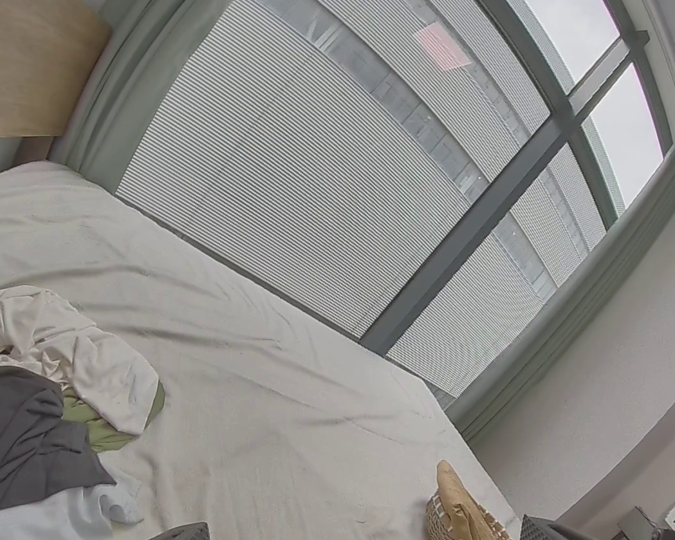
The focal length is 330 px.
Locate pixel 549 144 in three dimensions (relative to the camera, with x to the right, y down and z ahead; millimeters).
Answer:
(1032, -683, 1507)

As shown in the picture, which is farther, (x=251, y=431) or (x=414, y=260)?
(x=414, y=260)

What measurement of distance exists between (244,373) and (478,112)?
59.83 inches

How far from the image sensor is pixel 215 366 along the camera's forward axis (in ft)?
2.082

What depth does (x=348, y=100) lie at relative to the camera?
133.7cm

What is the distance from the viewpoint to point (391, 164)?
1.470m

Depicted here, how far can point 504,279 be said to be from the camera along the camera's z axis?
1713mm

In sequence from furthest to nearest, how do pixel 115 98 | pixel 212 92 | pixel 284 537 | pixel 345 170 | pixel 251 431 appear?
pixel 345 170 → pixel 212 92 → pixel 115 98 → pixel 251 431 → pixel 284 537

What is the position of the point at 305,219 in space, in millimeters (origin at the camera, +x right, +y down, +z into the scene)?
(-135, -214, 1441)

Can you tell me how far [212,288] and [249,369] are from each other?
356 mm

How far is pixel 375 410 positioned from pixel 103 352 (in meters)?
0.782

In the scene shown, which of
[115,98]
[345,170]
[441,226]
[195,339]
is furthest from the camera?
[441,226]

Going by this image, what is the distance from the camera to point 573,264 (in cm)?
184.3

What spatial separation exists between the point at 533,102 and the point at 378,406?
65.35 inches

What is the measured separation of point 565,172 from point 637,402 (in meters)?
1.378

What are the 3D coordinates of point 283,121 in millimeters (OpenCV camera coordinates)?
(-209, -582, 1299)

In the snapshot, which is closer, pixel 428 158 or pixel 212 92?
pixel 212 92

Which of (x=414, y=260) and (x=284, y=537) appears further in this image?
(x=414, y=260)

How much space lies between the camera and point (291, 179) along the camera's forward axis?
137.4cm

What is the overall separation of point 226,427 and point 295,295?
1024 millimetres

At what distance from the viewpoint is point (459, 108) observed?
145.7 centimetres

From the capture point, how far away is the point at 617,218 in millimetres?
1869

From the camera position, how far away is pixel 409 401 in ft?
4.155
